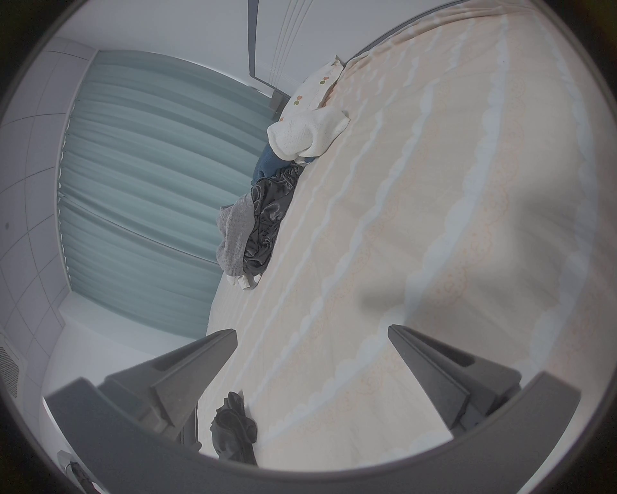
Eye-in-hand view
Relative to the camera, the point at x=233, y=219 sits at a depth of 35.7 cm.
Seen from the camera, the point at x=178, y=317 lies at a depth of 188.9 cm.
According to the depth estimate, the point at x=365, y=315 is 12.3 cm from the camera.
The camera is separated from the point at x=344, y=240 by 17.6 cm.
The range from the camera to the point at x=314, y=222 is 24.8 cm.
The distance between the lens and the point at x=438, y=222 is 9.4 cm.
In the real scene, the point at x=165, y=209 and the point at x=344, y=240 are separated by 182.3 cm, point to point.
